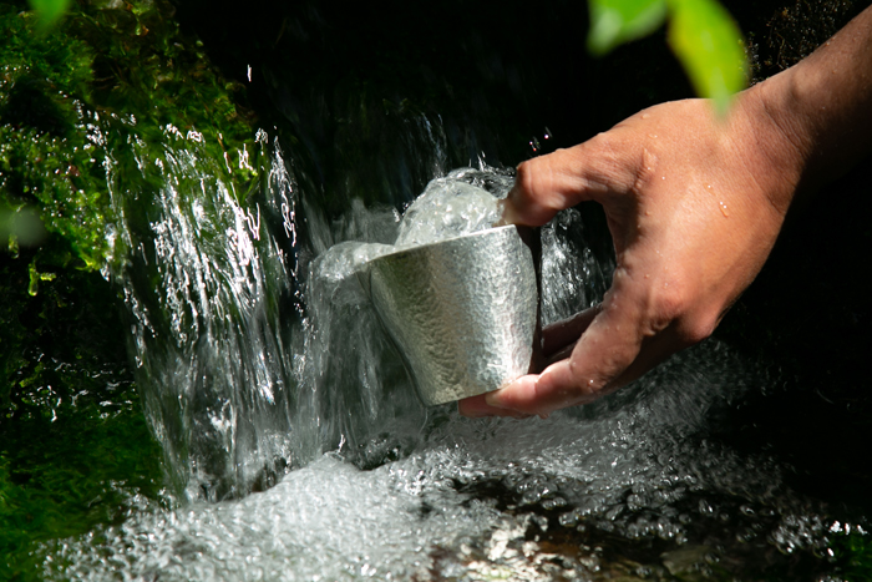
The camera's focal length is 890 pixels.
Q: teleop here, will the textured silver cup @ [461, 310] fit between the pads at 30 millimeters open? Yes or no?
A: No.
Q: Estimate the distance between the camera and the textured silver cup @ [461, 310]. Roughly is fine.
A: About 394 millimeters from the camera.
